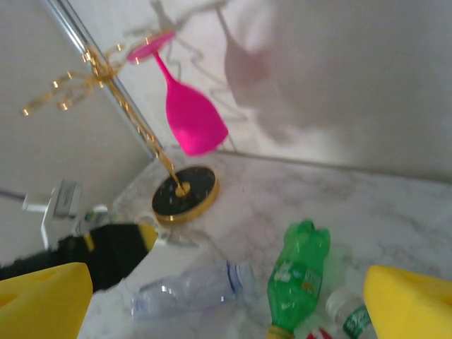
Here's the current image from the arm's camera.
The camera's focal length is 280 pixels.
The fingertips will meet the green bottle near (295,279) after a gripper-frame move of 7.9 cm to the right, 17.8 cm down and 17.4 cm forward.
